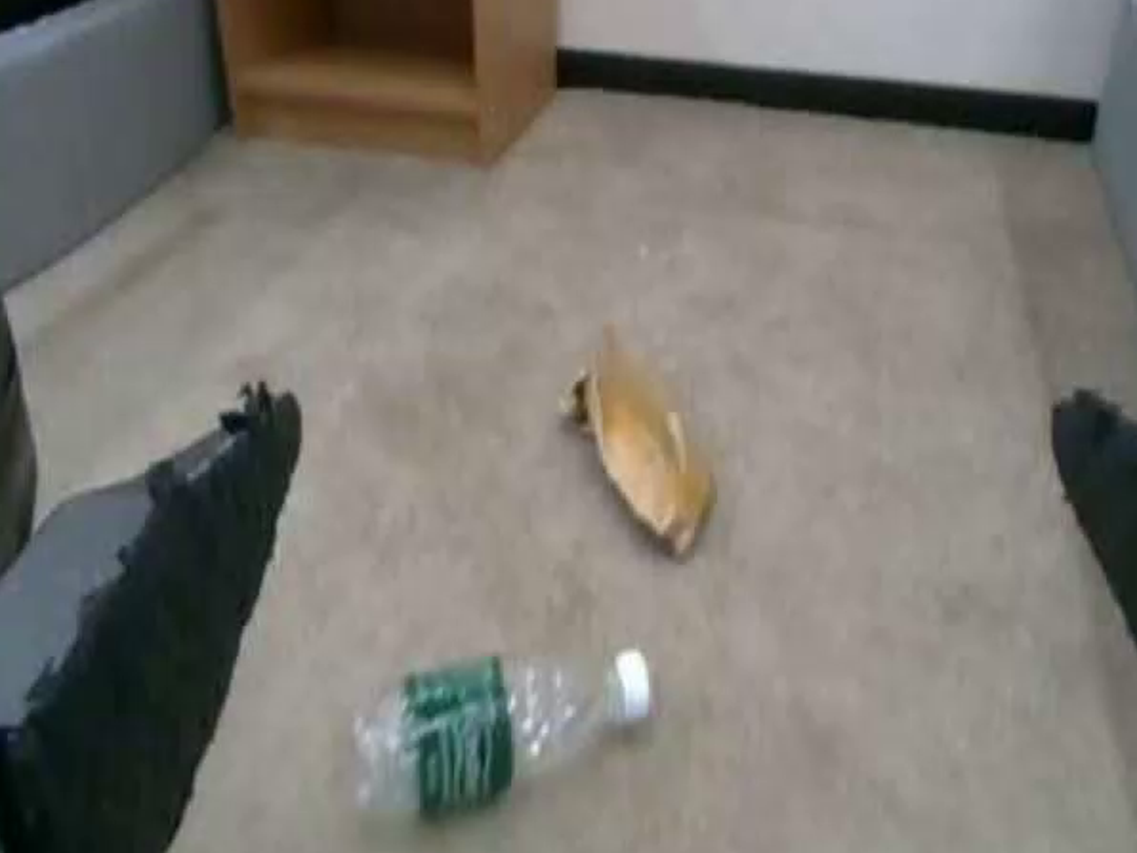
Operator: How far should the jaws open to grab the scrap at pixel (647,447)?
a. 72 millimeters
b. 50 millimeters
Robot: a
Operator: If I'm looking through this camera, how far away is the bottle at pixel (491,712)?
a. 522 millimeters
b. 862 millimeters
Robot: a
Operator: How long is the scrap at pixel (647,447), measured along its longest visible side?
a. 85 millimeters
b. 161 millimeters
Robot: b
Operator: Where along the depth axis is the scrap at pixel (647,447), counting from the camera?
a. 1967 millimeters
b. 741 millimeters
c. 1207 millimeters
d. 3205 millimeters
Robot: b
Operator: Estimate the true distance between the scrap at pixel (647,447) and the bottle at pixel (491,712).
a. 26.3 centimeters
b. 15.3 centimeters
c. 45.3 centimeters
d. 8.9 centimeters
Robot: a
